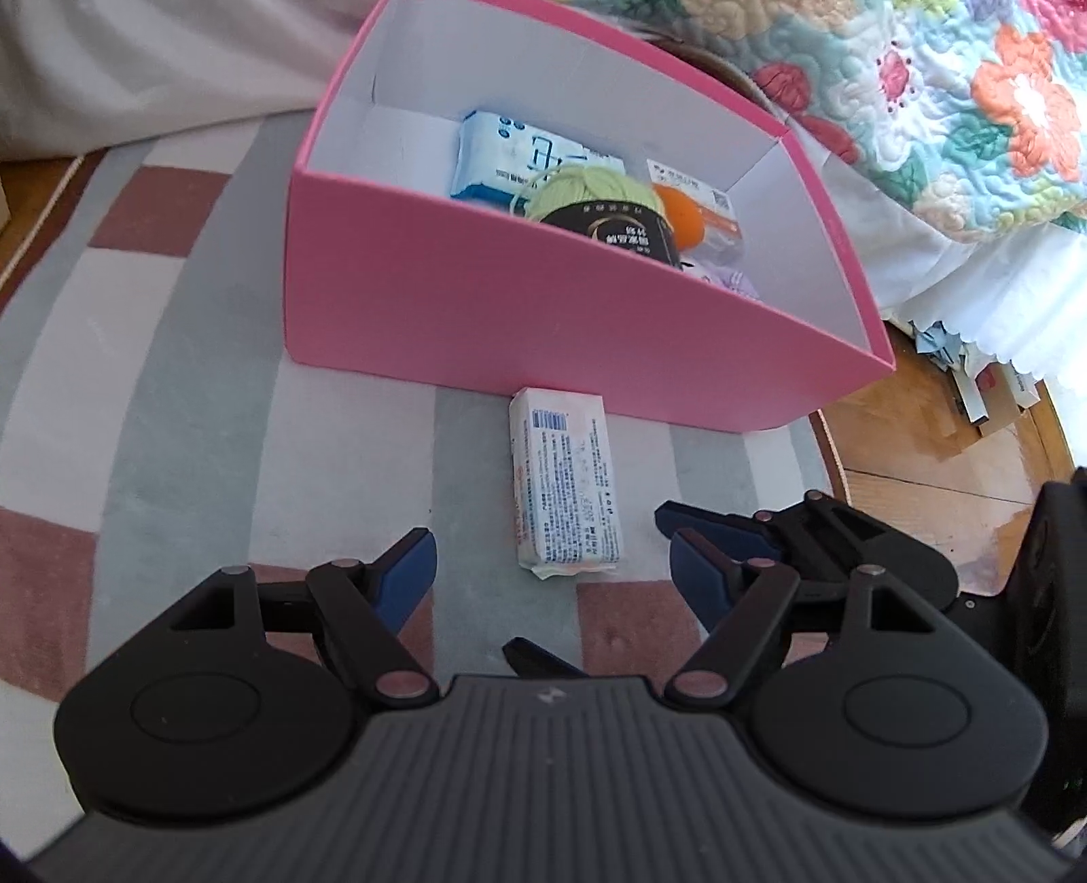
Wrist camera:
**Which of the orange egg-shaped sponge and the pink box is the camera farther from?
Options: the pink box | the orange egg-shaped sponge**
the orange egg-shaped sponge

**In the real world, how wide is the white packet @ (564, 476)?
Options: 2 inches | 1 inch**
2 inches

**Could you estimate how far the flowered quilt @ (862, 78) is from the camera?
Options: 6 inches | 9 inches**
9 inches

